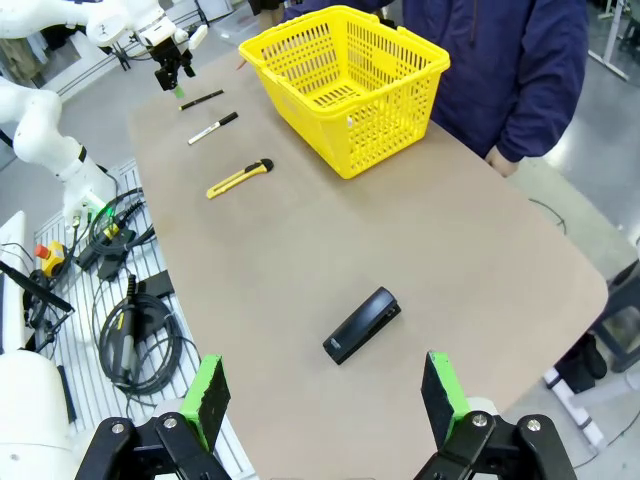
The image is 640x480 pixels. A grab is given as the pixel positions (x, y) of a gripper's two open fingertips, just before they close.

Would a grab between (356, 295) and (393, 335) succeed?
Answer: Yes

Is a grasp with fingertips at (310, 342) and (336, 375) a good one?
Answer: No

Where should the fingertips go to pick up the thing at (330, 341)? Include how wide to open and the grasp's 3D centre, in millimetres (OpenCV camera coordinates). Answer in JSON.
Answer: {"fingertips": [[334, 323], [385, 335]], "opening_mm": 71, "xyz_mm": [53, 110, 480]}

